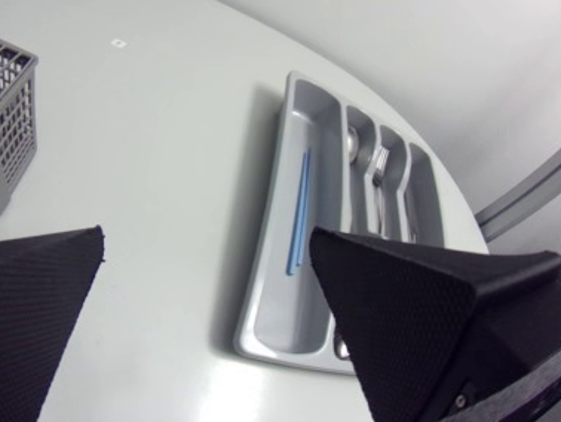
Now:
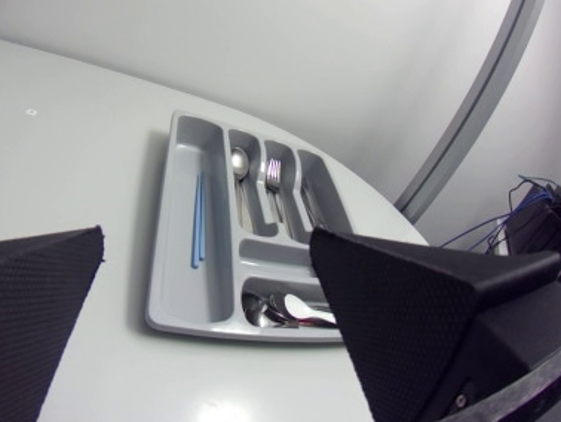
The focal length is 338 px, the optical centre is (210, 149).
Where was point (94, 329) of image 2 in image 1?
[172, 343]
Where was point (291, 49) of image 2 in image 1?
[419, 22]
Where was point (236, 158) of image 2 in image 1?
[349, 140]
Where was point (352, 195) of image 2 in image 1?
[448, 205]
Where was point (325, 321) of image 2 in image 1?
hidden
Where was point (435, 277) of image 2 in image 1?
on the gripper
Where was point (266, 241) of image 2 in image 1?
hidden
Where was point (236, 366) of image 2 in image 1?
[308, 393]
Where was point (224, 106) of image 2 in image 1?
[334, 63]
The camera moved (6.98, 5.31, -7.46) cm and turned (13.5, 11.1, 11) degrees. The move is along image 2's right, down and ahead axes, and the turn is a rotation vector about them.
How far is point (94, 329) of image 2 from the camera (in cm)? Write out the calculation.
Same point in image 1: (172, 343)
Lens distortion: too large to triangulate
Estimated depth: about 26.7 cm
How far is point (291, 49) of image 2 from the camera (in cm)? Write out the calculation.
Same point in image 1: (419, 22)
Lens distortion: too large to triangulate
Estimated depth: about 72.3 cm
